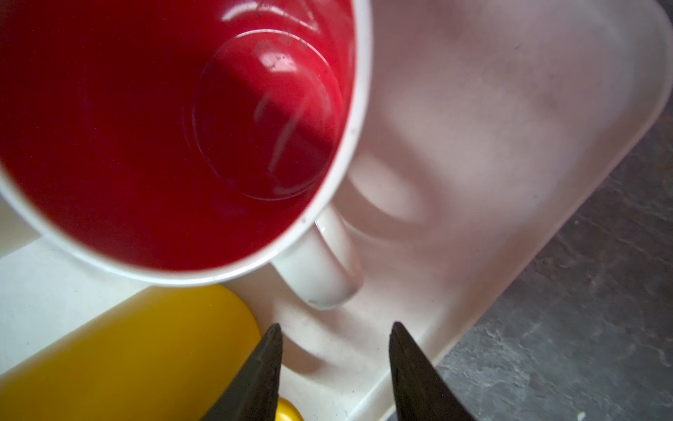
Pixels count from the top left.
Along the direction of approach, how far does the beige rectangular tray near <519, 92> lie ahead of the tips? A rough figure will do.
About 6 centimeters

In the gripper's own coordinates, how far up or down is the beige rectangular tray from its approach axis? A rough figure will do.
Up: 8 centimeters

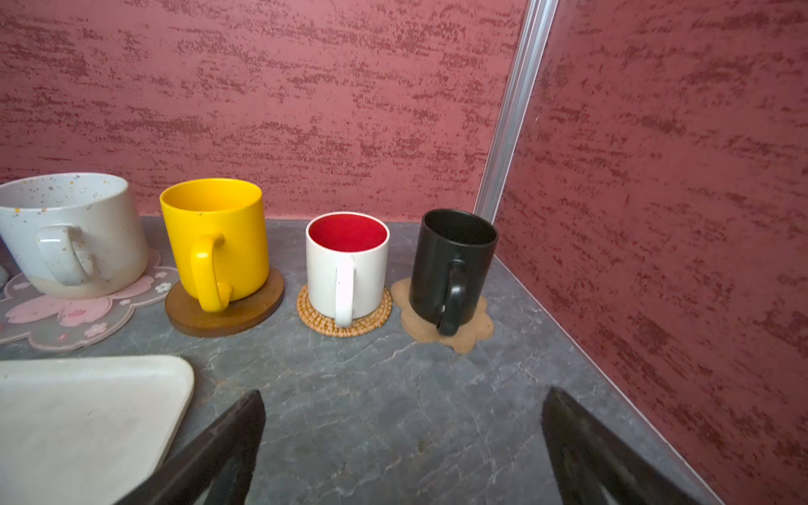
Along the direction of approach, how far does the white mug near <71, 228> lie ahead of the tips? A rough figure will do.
About 16 centimeters

